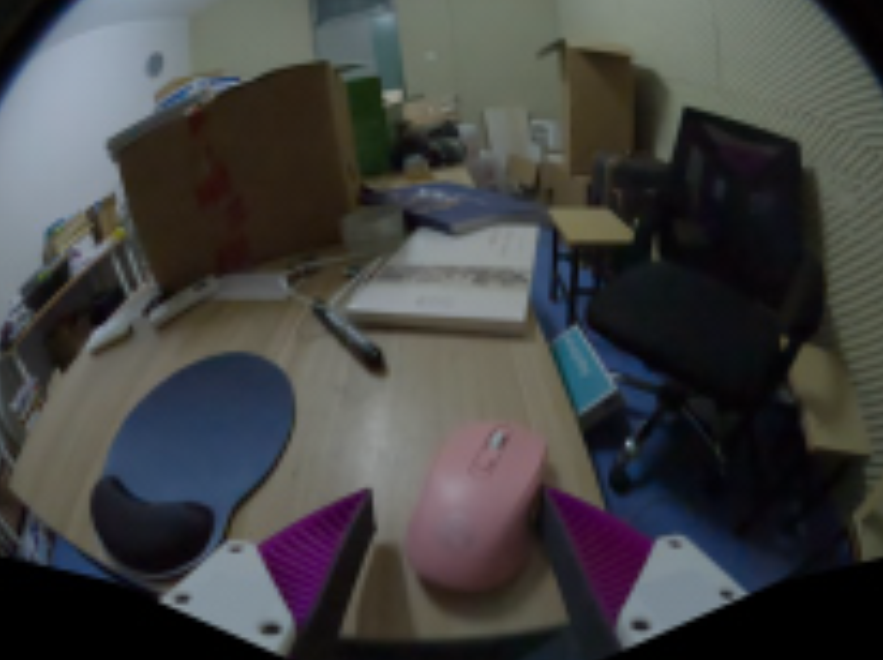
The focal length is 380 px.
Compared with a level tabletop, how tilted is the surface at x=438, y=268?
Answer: 1 deg
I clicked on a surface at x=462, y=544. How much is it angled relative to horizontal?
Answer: 39 deg
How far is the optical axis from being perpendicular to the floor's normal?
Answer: 34 deg
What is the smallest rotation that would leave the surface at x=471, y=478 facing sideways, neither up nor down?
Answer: 83 deg
